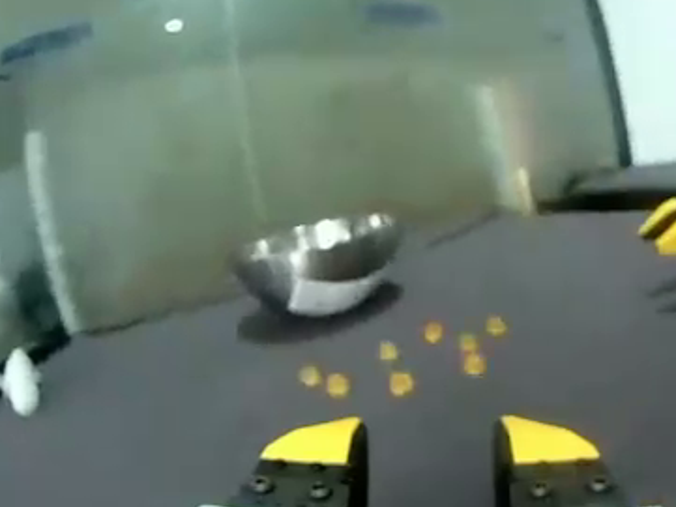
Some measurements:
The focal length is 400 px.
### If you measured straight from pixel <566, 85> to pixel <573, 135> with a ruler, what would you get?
It comes to 180 millimeters.

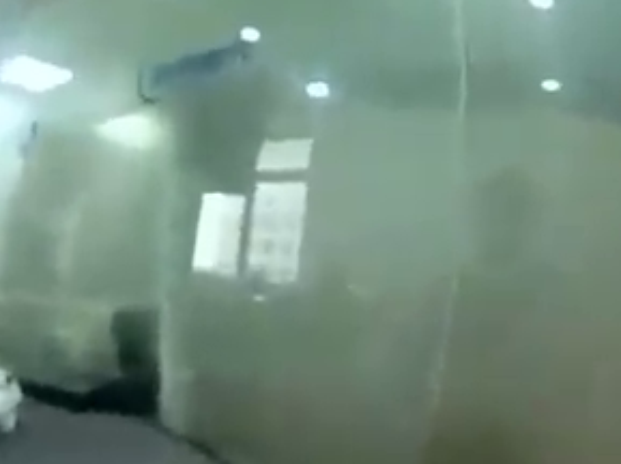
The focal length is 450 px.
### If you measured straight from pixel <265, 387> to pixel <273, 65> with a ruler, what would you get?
It comes to 429 millimeters.

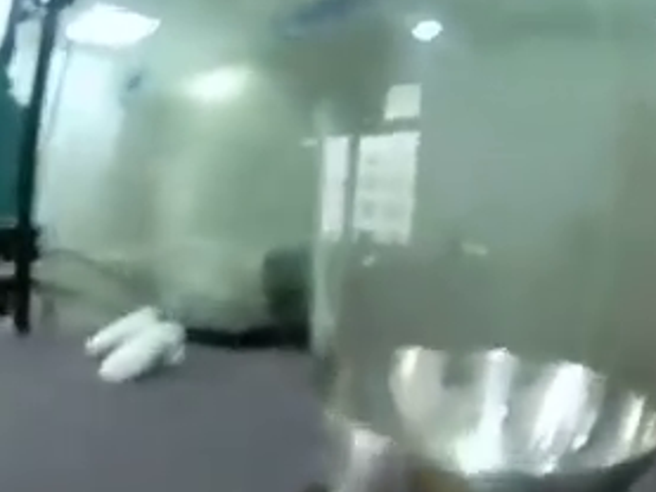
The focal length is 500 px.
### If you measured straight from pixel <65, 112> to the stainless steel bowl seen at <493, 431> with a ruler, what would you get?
It comes to 1719 millimeters.

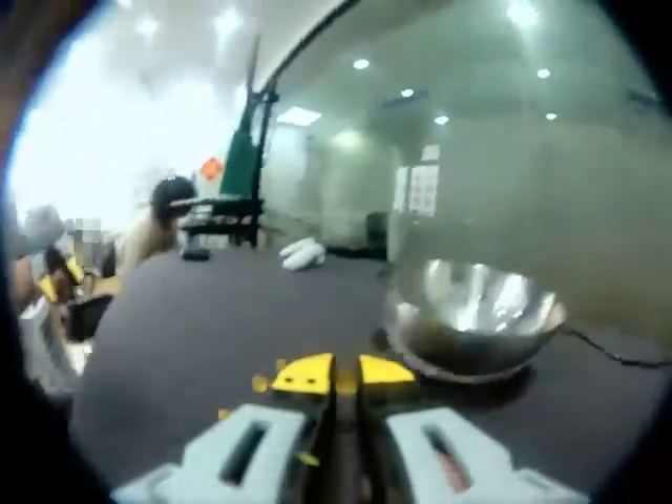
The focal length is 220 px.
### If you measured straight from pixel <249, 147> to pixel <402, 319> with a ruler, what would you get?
It comes to 907 millimeters.

